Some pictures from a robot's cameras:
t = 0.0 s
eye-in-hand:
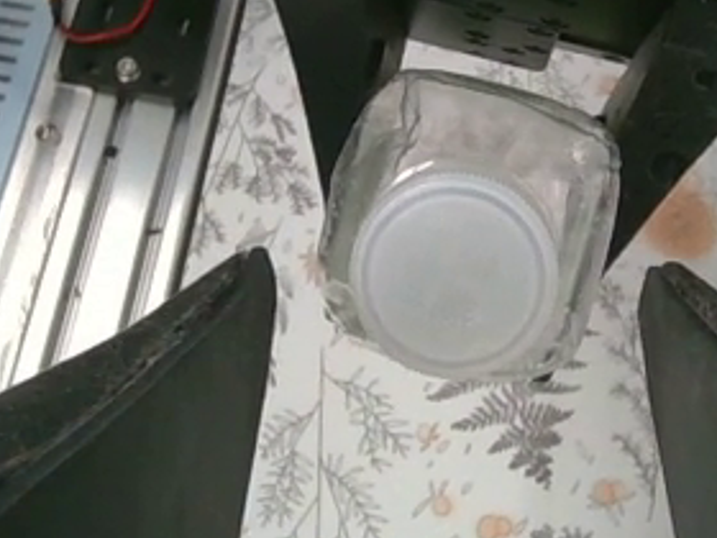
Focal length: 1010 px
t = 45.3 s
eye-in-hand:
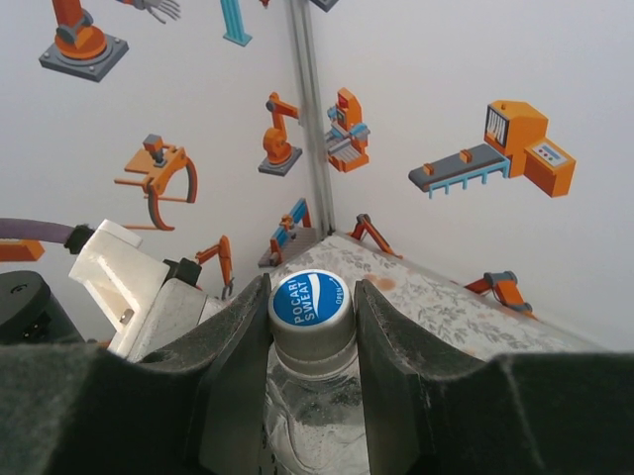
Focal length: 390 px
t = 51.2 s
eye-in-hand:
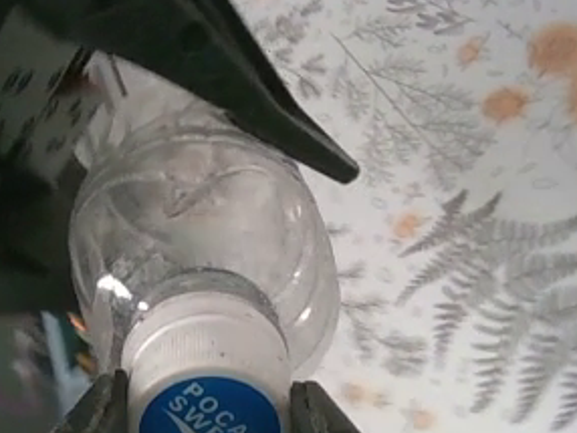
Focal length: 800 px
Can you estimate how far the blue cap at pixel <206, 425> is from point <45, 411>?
47.7 cm.
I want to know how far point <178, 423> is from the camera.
11.2 cm.
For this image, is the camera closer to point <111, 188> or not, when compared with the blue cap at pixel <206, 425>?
No.
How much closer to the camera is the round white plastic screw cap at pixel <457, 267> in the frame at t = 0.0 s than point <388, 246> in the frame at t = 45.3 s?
77.7 cm.
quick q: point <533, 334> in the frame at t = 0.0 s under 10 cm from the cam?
No.
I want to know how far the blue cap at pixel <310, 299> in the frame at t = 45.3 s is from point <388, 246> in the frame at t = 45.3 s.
81.6 cm.
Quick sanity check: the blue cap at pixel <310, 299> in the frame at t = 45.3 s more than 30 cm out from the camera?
No.
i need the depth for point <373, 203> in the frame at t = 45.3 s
90.0 cm.
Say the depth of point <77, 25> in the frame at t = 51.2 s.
16.5 cm.
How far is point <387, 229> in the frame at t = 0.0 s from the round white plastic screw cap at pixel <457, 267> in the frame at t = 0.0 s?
1.2 cm.
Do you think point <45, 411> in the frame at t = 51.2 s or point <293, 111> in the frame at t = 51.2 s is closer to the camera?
Point <293, 111> in the frame at t = 51.2 s.
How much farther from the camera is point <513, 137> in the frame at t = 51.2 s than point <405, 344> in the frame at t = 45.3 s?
34.5 cm.
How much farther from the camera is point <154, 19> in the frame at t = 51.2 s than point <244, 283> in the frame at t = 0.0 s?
4.5 cm.
